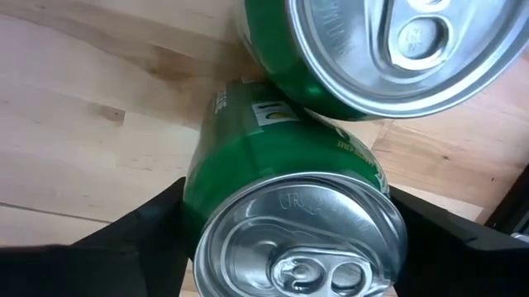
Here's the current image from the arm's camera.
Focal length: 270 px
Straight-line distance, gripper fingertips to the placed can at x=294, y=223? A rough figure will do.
4 cm
